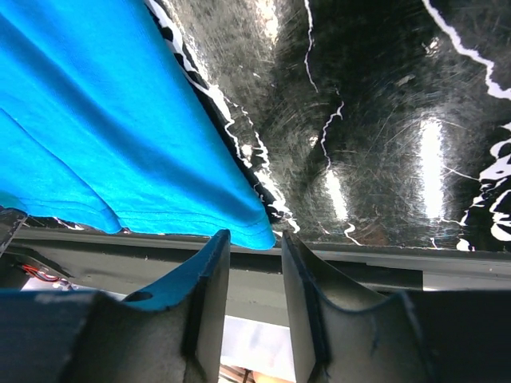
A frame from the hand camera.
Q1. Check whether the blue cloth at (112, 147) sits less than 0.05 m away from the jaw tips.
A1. no

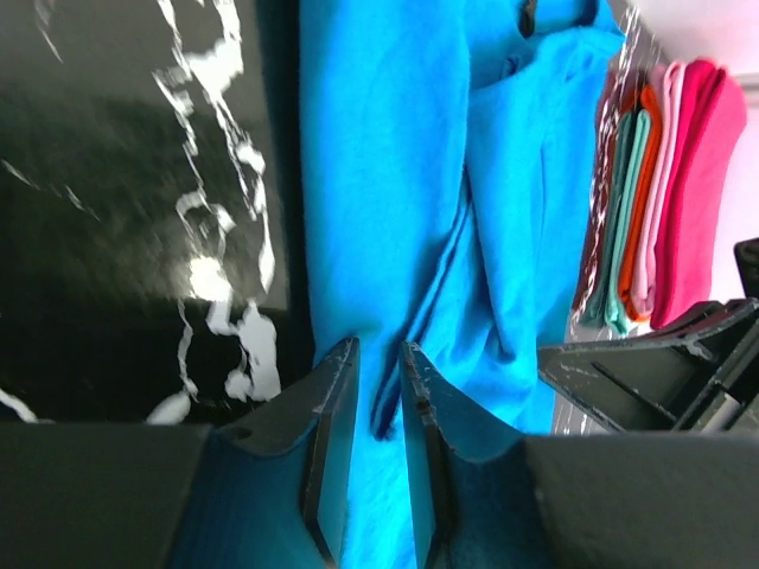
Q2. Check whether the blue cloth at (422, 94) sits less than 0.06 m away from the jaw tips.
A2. no

